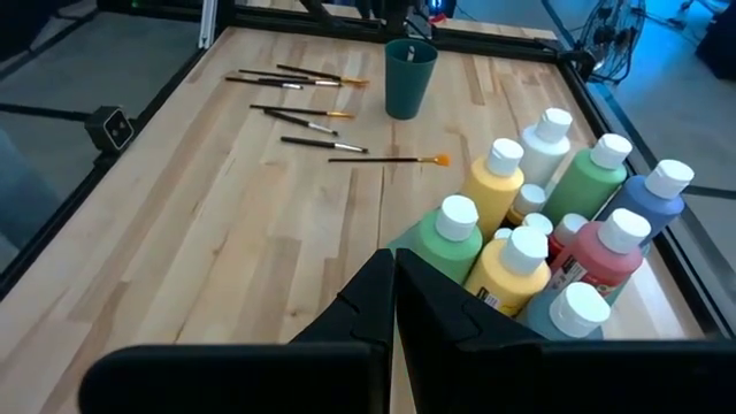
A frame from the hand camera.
distance the spot at pixel (469, 227) and the spot at pixel (376, 326)
Measure in metres. No need to be exact.
Answer: 0.21 m or so.
I'd like the distance from the camera to the spot at pixel (362, 327). Measure in metres. No need to be exact.
Answer: It's roughly 0.06 m from the lens.
Which of the spot at pixel (469, 227) and the spot at pixel (405, 382) is at the front, depth-wise?
Answer: The spot at pixel (469, 227) is the nearer one.
Tell which is farther away: the spot at pixel (376, 326) or the spot at pixel (399, 284).
Answer: Probably the spot at pixel (399, 284).
Measure the spot at pixel (405, 382) to the spot at pixel (362, 327), straight line. Measure in metres. No need to be exact.
Answer: About 0.31 m.
What's the range from the camera to the spot at pixel (176, 82), in metres? No need to be exact.
Answer: Estimated at 0.64 m.
